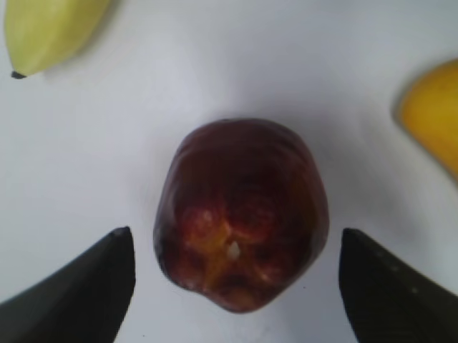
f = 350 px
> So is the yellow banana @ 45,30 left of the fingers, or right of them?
Left.
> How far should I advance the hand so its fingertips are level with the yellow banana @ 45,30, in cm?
~4.9 cm.
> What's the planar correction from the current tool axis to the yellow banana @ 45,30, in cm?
7.6 cm left, 7.2 cm up.
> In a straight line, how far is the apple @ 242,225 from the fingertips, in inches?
~0.6 in.
